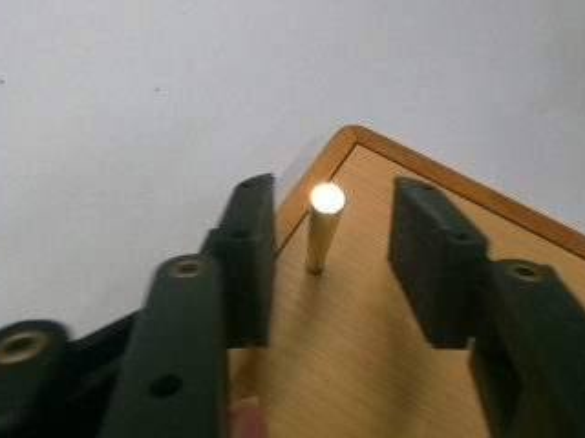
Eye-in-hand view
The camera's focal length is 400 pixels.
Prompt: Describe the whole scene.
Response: Two dark gripper jaws reach in from the bottom of the view, with a slim gold-coloured peg standing between them. The peg is on a wooden board with a raised, darker rim and a rounded corner. The board rests on a plain, pale grey surface with a few dark specks.

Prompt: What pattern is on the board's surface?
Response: The board has a fine, light brown wood grain.

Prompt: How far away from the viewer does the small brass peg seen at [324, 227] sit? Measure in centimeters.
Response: 10.2

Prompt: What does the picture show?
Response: A dark two-jawed gripper is positioned around an upright gold-coloured peg on a wooden board.

